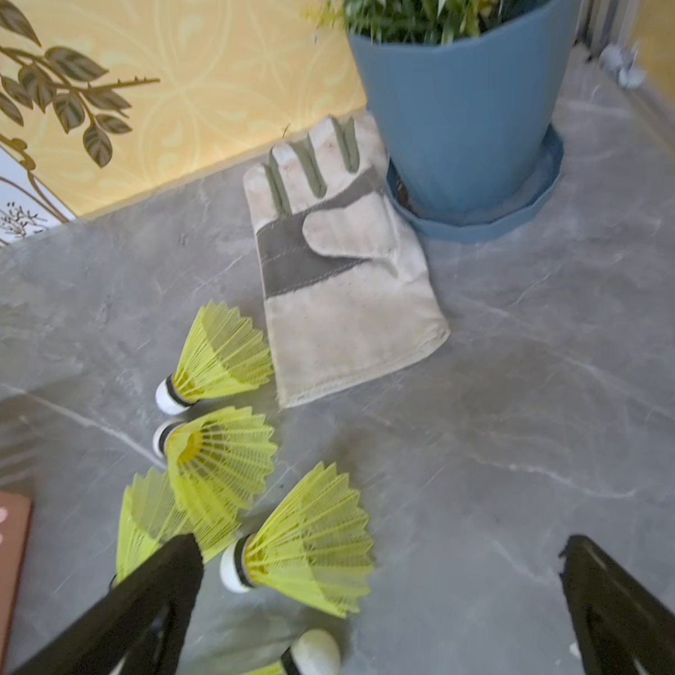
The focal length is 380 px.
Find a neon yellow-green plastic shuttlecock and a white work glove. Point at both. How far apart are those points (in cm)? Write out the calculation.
Neon yellow-green plastic shuttlecock: at (219, 451), depth ~ 25.9 cm
White work glove: at (354, 315), depth ~ 28.2 cm
Offset across the image ~ 12.7 cm
Depth offset = 28.2 - 25.9 = 2.3 cm
Total distance = sqrt(offset across the image**2 + depth offset**2) = sqrt(12.7**2 + 2.3**2) = 12.9 cm
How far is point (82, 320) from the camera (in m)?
0.356
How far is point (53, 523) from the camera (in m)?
0.269
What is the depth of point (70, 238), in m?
0.416
